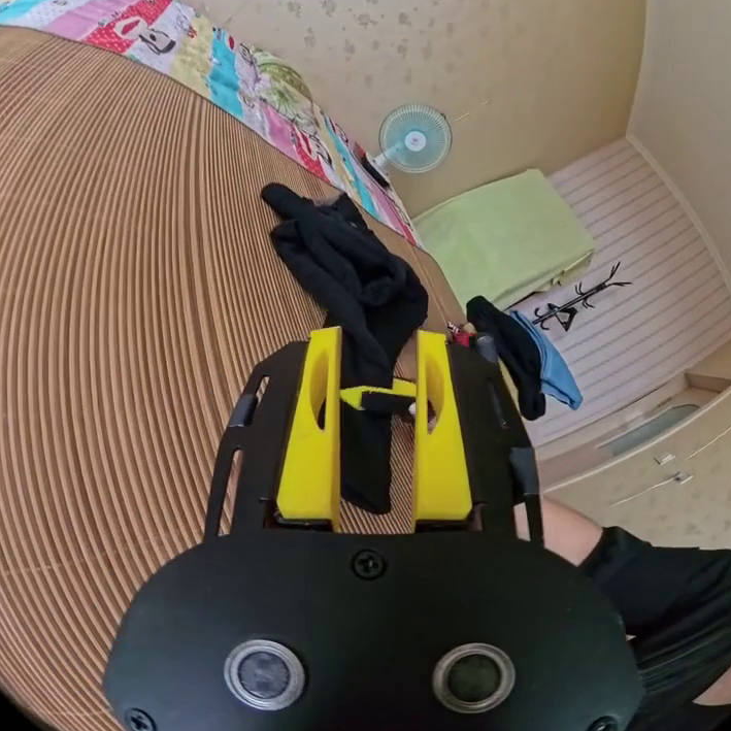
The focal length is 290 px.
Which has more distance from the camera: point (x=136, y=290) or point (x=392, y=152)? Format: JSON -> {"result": "point (x=392, y=152)"}
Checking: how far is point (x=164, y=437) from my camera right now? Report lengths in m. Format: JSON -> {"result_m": 0.20}
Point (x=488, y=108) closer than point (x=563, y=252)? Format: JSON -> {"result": true}
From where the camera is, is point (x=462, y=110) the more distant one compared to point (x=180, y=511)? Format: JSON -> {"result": true}
